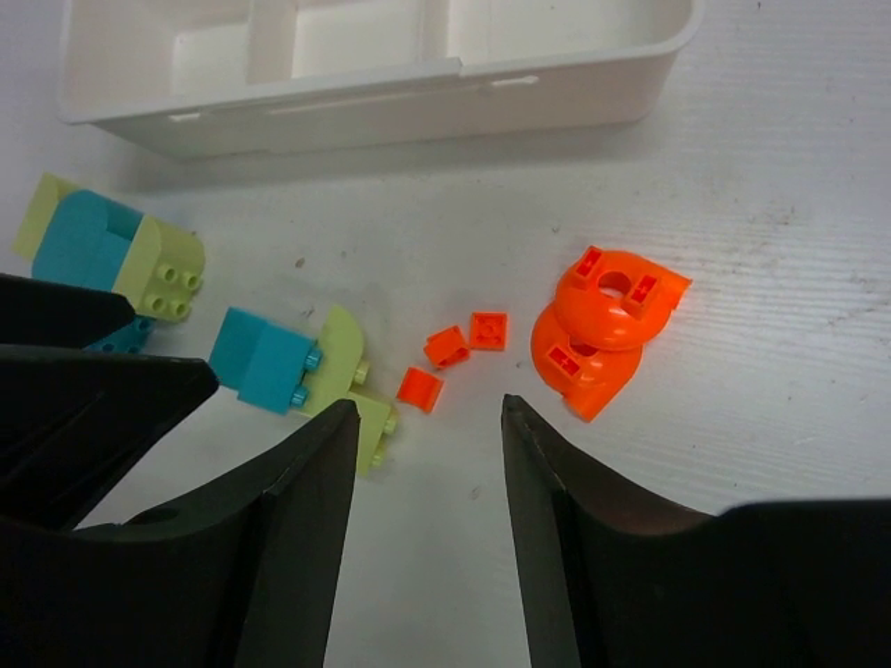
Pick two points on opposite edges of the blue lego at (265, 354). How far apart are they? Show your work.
Real size ≈ 3.1 cm
Edges: (247, 402), (278, 325)
Apparent size = √((278 − 247)² + (402 − 325)²) = 83 px
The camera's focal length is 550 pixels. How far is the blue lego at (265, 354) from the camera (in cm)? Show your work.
Depth = focal length × real size / apparent size = 550 × 3.1 / 83 = 20.5 cm
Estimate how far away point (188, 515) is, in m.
0.074
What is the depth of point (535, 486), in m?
0.093
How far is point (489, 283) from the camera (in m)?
0.254
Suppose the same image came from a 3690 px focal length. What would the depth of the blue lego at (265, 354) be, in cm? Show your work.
Depth = focal length × real size / apparent size = 3690 × 3.1 / 83 = 137.8 cm
